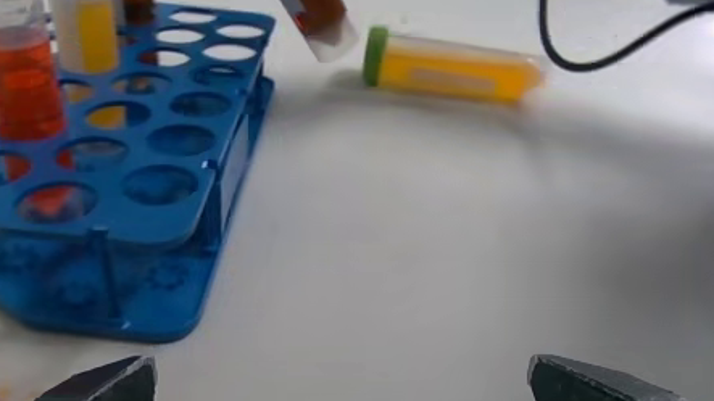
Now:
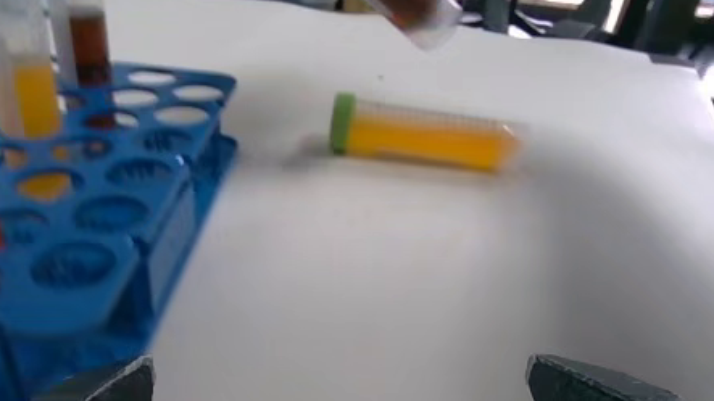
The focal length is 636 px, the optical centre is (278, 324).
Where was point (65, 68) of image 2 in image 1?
[115, 7]
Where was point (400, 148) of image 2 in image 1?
[430, 86]
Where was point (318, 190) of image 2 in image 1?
[355, 126]
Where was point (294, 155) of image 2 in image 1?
[330, 88]
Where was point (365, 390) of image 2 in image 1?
[419, 300]
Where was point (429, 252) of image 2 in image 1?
[465, 181]
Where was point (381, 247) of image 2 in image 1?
[420, 177]
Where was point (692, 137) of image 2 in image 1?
[709, 75]
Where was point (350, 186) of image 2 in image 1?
[385, 121]
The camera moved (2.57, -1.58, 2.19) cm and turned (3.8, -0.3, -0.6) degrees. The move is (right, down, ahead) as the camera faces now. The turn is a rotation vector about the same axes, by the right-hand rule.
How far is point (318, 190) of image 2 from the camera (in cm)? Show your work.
Match in image 1: (355, 126)
Lens distortion: small
Without the rotation = (355, 126) rotated by (-3.8, 0.3, 0.6) degrees = (359, 172)
Shift in x = 359 - 318 = 41 px
Pixels from centre = 359 - 278 = 81 px
Depth = (focal length * move right - pixels from centre * move ahead) / shift = (636 * 2.57 - 81 * 2.19) / 41 = (1634.52 - 177.39) / 41 = 1457.13 / 41 = 35.5 cm
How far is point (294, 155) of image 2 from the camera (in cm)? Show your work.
Match in image 1: (330, 88)
Lens distortion: small
Without the rotation = (330, 88) rotated by (-3.8, 0.3, 0.6) degrees = (334, 135)
Shift in x = 334 - 294 = 40 px
Pixels from centre = 334 - 278 = 56 px
Depth = (focal length * move right - pixels from centre * move ahead) / shift = (636 * 2.57 - 56 * 2.19) / 40 = (1634.52 - 122.64) / 40 = 1511.88 / 40 = 37.8 cm
